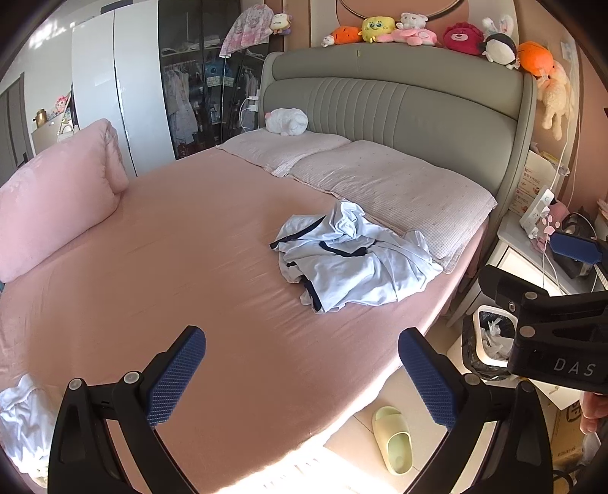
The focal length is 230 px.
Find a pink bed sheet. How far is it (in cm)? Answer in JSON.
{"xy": [182, 254], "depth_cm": 51.4}
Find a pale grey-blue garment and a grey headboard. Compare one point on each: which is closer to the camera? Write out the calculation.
Pale grey-blue garment: pixel (393, 266), depth ≈ 38.3 cm
Grey headboard: pixel (459, 112), depth ≈ 56.7 cm
Compare the depths: 38.3 < 56.7
Answer: pale grey-blue garment
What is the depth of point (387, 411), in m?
0.58
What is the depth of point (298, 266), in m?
0.43
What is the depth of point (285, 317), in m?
0.39
